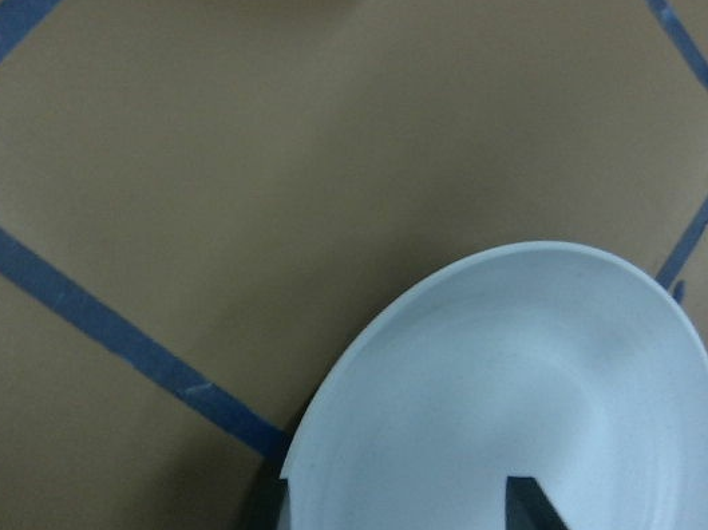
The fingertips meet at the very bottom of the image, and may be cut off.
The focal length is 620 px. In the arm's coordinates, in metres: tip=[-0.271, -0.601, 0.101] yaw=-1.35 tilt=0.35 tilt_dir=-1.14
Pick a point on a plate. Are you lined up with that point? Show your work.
Plate: at (540, 359)
Where the gripper would land: (341, 458)
Offset right in the image ≈ 0.086 m
Offset up in the image ≈ 0.025 m
Image right, in the arm's axes = (cos(yaw), sin(yaw)) = (cos(-1.35), sin(-1.35)) = (0.219, -0.976)
Image up, in the arm's axes = (-sin(yaw), cos(yaw)) = (0.976, 0.219)
Move = offset right × image right + offset up × image up = 0.086 × (0.219, -0.976) + 0.025 × (0.976, 0.219) = (0.043, -0.078) m
New position = tip + move = (-0.271, -0.601) + (0.043, -0.078) = (-0.228, -0.679) m
Distance to move = √(0.043² + (-0.078)²) = 0.089 m
Lined up (within 0.02 m)? 0.089 ≥ 0.02, so no
